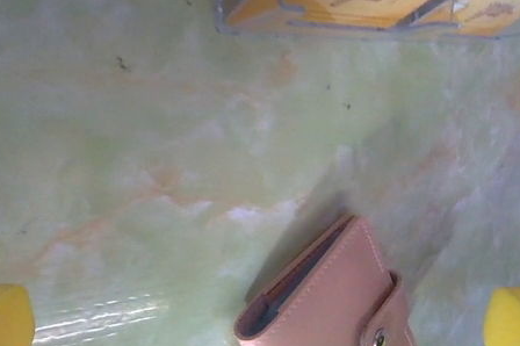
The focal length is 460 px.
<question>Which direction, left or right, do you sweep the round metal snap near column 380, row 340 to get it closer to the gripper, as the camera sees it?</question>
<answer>left</answer>
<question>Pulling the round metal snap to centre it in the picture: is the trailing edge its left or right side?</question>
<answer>right</answer>
